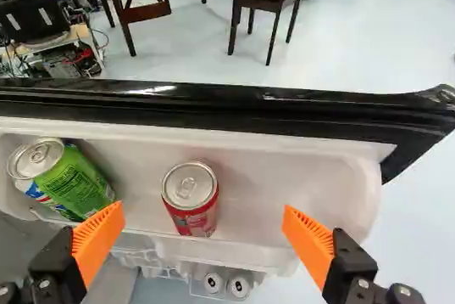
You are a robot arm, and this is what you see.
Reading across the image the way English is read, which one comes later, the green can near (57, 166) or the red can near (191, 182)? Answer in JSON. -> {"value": "the red can"}
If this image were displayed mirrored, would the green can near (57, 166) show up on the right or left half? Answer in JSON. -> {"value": "right"}
